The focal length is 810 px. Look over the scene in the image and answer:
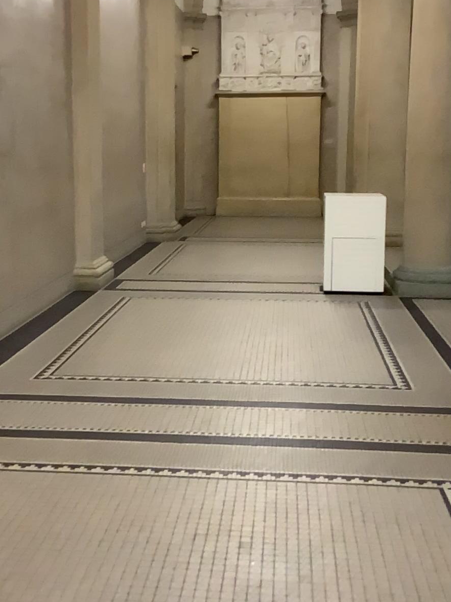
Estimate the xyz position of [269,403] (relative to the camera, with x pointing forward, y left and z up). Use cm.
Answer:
(473, -25, -58)

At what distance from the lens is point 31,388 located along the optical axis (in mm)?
4940

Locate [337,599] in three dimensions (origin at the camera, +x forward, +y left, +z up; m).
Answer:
(2.78, -0.37, -0.99)

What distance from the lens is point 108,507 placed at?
344 cm

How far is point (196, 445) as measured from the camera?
4.11 m

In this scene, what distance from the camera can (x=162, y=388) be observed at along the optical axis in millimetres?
4944

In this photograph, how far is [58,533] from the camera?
3.20 metres

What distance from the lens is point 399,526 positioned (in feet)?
10.8

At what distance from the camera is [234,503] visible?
3491mm

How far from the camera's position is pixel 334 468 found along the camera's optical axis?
12.6 ft

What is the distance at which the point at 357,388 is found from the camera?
4.93 metres
